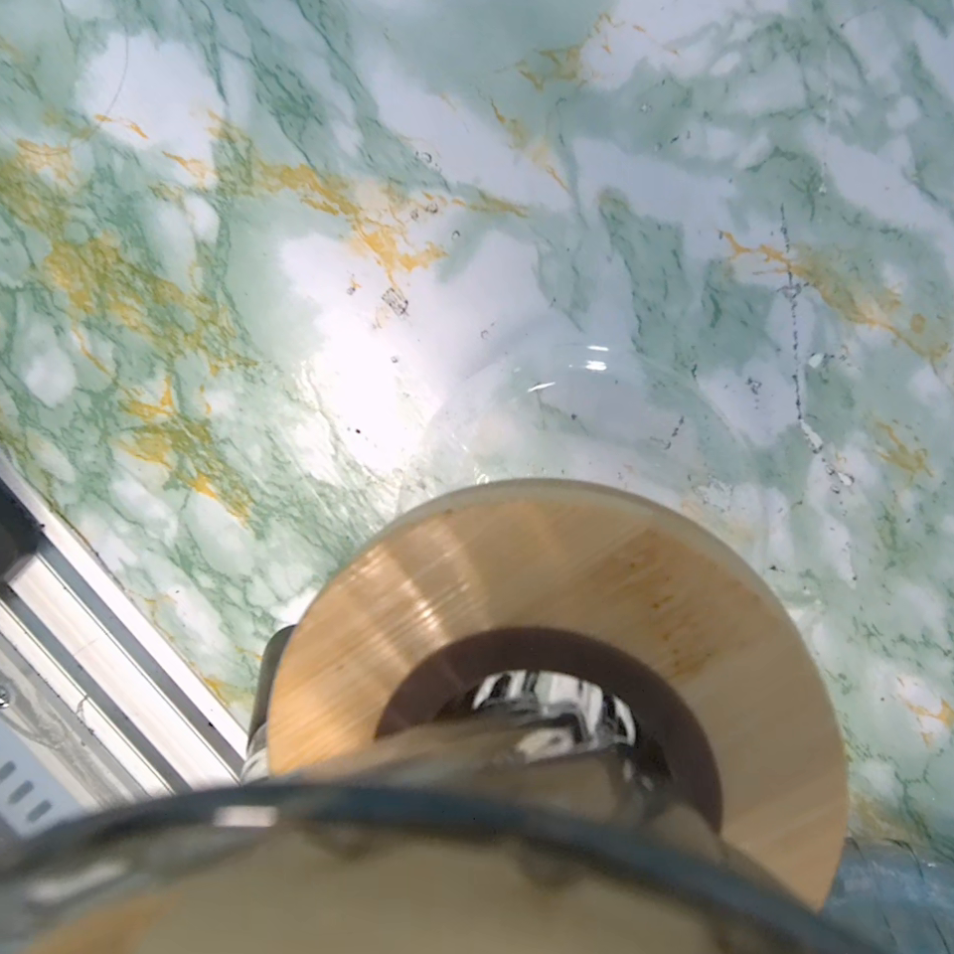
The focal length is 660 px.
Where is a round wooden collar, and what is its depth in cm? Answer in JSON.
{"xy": [561, 562], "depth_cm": 10.4}
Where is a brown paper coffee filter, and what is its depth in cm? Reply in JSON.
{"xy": [346, 945], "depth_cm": 5.9}
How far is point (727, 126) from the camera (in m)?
0.195
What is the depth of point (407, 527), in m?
0.106
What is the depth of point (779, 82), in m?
0.190
